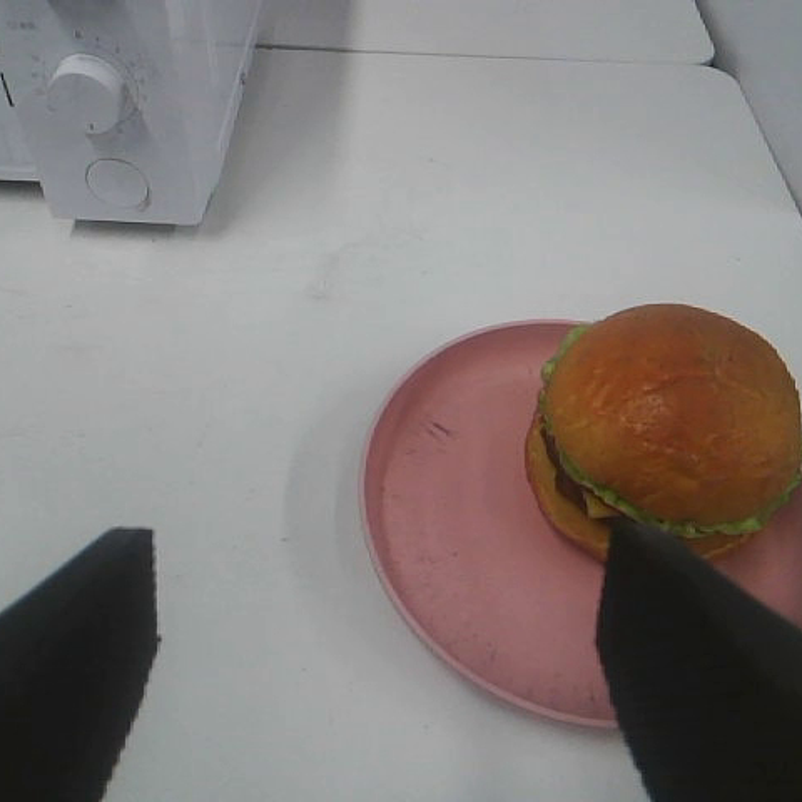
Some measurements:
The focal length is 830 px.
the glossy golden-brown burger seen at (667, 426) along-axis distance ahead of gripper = 186 millimetres
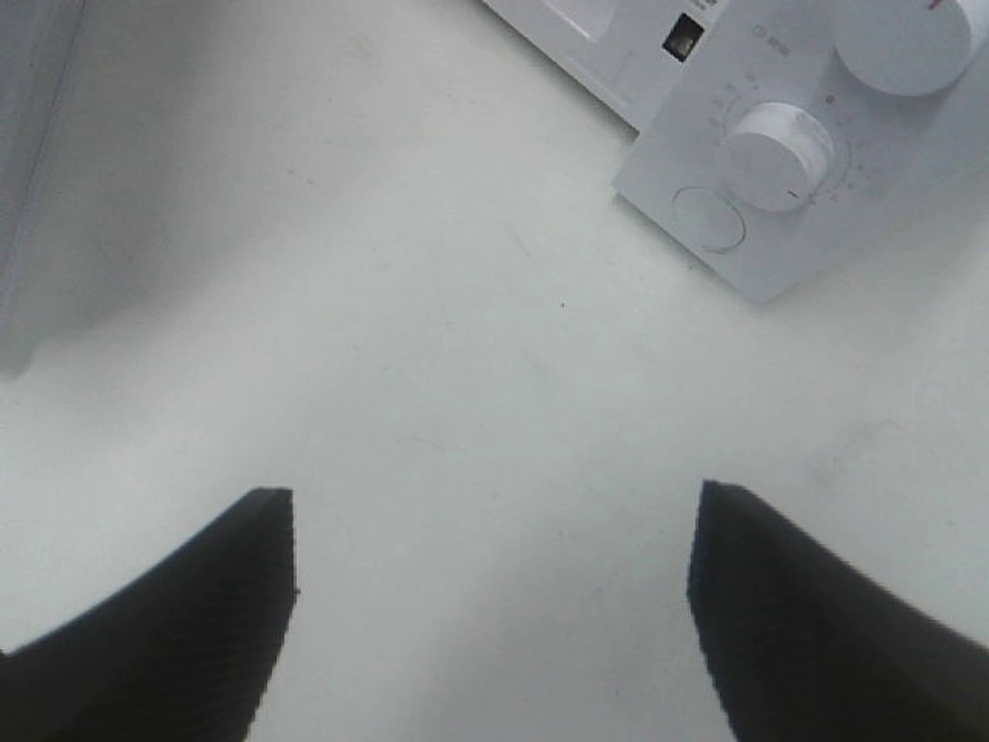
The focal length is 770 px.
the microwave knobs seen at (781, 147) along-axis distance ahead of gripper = 177 millimetres
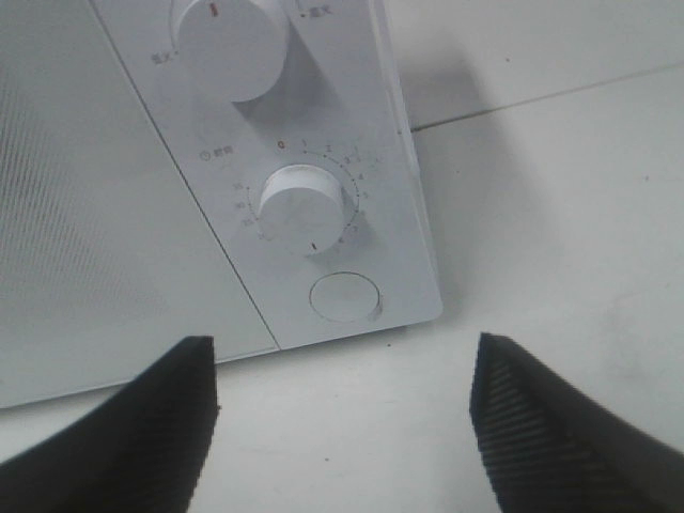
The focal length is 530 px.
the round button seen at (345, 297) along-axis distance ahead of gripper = 145 millimetres
